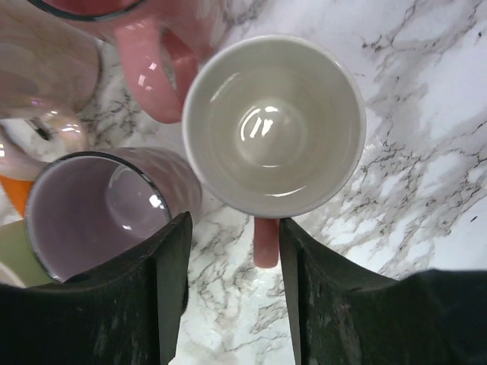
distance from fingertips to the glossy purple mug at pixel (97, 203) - 14.0 cm
